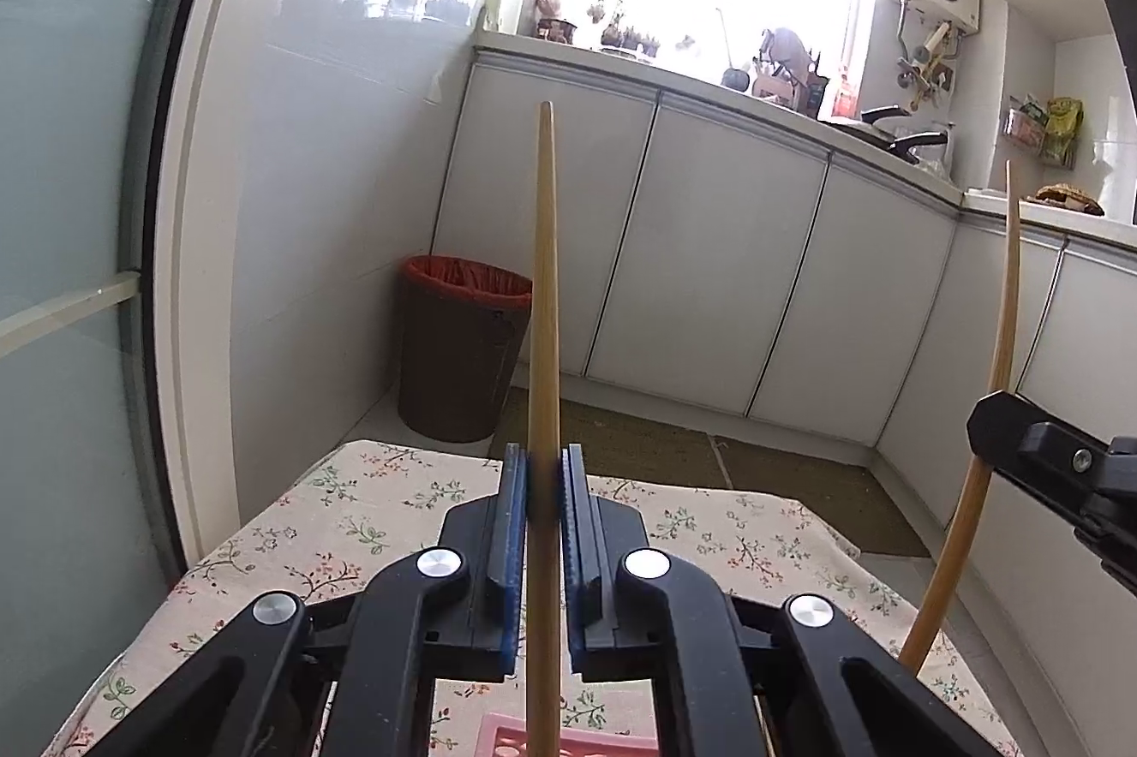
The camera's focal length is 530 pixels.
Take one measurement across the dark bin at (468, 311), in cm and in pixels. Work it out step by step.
Real span ~ 37.0 cm
Edges: (462, 442), (466, 260)
Span in the image = sqrt((466 - 462)**2 + (442 - 260)**2) = 182 px
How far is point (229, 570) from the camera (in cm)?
27.1
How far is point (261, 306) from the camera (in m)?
0.527
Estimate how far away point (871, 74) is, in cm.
137.8
